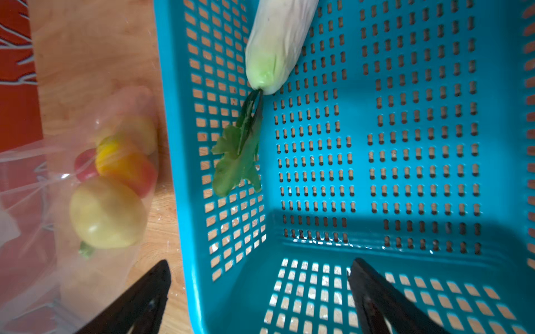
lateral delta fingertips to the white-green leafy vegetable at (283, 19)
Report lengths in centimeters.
right 2.0 centimeters
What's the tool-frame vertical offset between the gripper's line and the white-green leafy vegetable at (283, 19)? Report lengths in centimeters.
up 11.6 centimeters
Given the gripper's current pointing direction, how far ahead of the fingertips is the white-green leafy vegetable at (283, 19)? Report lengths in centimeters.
about 12.5 centimeters
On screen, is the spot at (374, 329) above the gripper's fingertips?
no
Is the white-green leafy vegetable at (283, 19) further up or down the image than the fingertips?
up
